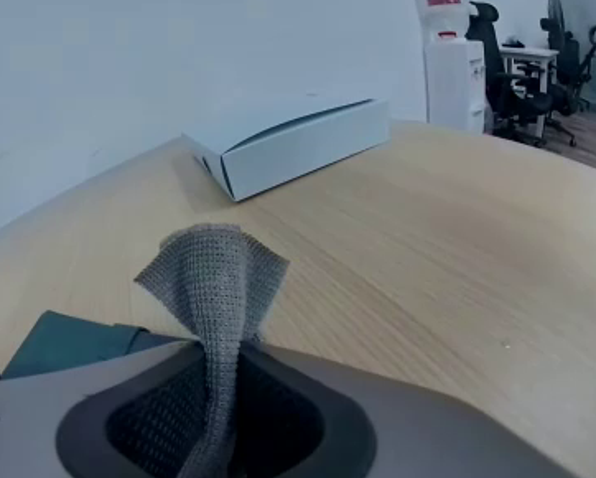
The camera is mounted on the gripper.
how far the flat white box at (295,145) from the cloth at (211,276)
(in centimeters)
around 21.5 centimeters

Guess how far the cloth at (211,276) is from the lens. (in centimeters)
around 9.9 centimeters

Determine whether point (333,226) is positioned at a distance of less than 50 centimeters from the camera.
yes

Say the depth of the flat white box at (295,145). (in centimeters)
around 27.4 centimeters

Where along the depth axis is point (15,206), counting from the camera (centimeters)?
around 51.3 centimeters

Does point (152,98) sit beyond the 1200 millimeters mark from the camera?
no

